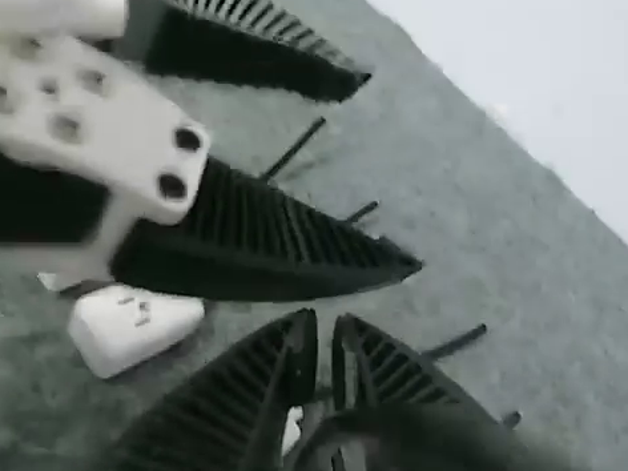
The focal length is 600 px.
Q: Give the depth of pixel (120, 145) relative to the camera. Give it in m. A rough figure will do.
A: 0.10 metres
Q: How far from pixel (84, 402) is pixel (426, 455) (m)? A rough figure will do.
A: 0.20 metres
Q: Please report how much more distance separates the camera from pixel (599, 314) than from pixel (204, 334). Give it in m. A rough figure will do.
A: 0.11 metres
Q: Straight-line distance, pixel (599, 314) to pixel (429, 232) (m)? A rough figure will do.
A: 0.13 metres
Q: Let me know the depth of pixel (84, 402). Give it in m. A rough figure will do.
A: 0.25 metres
